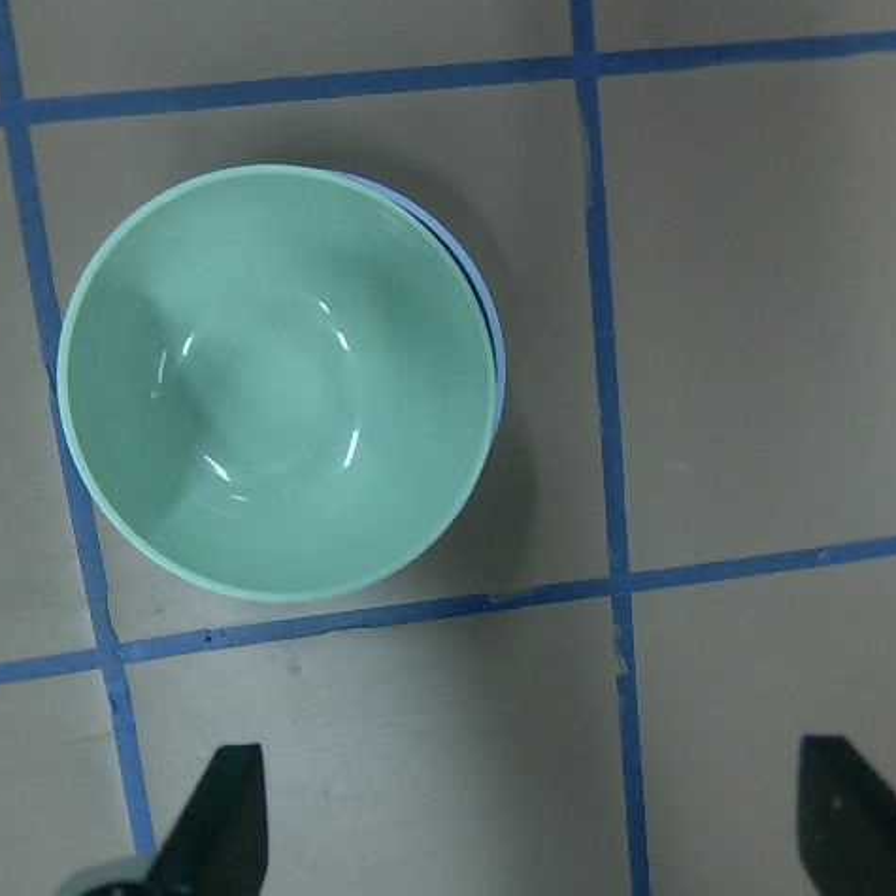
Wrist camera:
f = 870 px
<question>What's the green bowl's width (mm)?</question>
<answer>~151 mm</answer>
